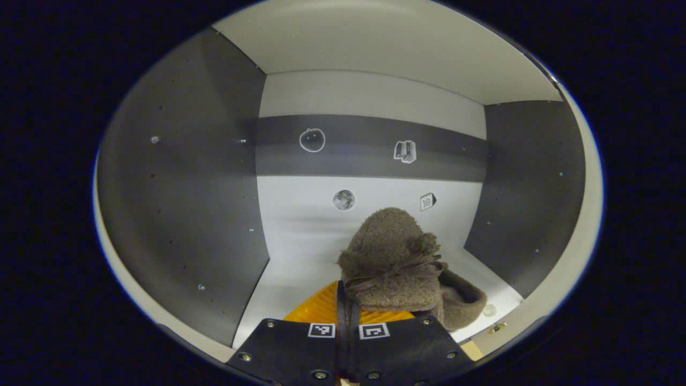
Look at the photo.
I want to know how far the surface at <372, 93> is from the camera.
~0.342 m.
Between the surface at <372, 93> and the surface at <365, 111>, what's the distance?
~0.061 m.
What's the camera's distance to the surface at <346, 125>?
~0.364 m.
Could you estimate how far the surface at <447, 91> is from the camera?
~0.334 m.
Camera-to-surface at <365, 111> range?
~0.357 m.
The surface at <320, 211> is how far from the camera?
~0.412 m.
